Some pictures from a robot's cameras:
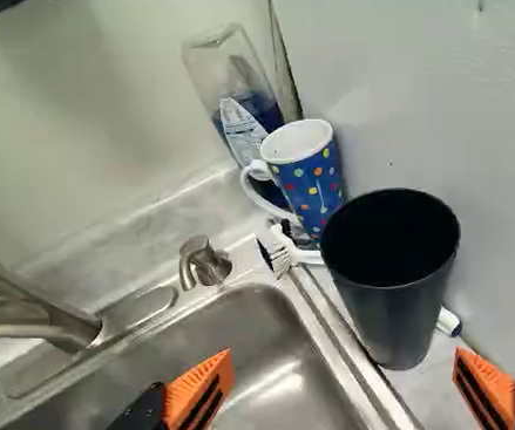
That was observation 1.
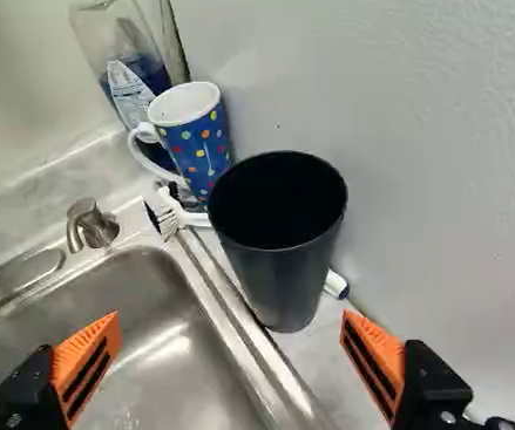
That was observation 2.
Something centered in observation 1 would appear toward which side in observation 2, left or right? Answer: left
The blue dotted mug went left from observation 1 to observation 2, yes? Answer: yes
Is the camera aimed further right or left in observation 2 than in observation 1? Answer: right
